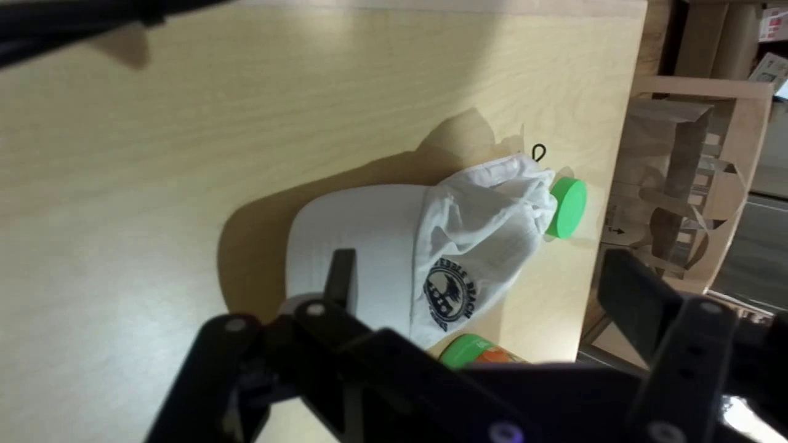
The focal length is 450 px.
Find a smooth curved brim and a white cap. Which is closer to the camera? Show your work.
Smooth curved brim: pixel (365, 219), depth ≈ 25.9 cm
White cap: pixel (444, 239), depth ≈ 28.8 cm
Compare the depths: 25.9 < 28.8
Answer: smooth curved brim
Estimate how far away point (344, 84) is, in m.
0.254
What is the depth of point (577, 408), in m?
0.085
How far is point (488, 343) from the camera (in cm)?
42.8
